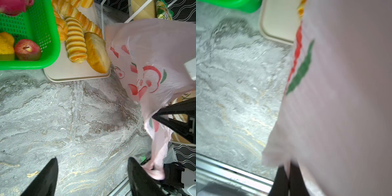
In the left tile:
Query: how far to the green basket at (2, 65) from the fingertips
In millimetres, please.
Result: approximately 228 millimetres
